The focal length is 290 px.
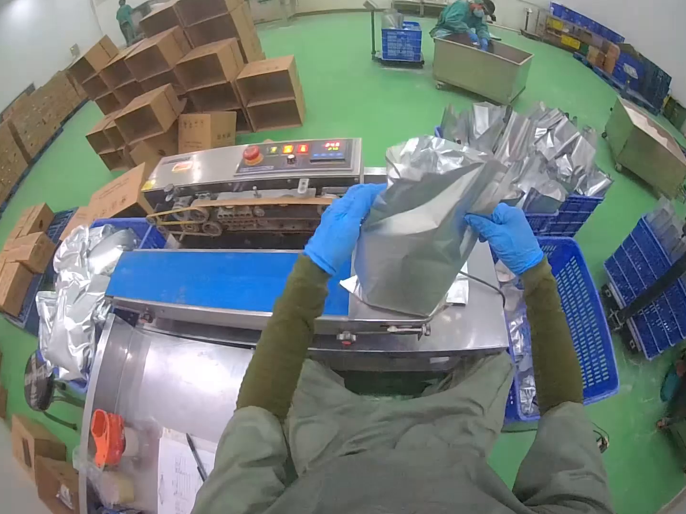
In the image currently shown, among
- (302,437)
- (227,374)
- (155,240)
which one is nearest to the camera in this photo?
(302,437)

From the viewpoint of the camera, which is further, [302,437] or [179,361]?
[179,361]

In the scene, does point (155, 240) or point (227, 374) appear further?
point (155, 240)

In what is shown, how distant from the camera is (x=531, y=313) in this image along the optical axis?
0.339m

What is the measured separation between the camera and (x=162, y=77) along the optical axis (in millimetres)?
1671

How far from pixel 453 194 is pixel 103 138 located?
3209mm

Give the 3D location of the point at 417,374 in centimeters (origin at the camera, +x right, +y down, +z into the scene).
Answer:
(27.6, 44.0, 101.5)

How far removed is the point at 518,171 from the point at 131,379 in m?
1.487

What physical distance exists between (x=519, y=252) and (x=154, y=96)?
2518 mm

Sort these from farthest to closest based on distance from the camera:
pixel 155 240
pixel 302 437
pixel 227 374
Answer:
1. pixel 155 240
2. pixel 227 374
3. pixel 302 437

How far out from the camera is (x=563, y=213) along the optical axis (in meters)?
1.156

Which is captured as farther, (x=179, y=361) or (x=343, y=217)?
(x=179, y=361)

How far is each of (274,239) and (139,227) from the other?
0.657 metres

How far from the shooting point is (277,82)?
1842mm

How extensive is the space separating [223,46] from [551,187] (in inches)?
90.39

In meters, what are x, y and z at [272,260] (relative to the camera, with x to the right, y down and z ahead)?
(-0.159, 0.008, 0.647)

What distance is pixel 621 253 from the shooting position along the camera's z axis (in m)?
0.965

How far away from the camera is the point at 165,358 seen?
648 mm

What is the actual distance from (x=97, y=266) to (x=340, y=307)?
0.802 metres

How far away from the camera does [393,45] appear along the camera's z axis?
114.31 inches

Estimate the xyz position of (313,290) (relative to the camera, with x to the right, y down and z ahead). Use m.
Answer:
(-0.036, 0.041, 0.357)

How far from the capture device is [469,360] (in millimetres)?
699

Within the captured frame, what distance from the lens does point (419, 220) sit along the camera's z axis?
36.5 centimetres
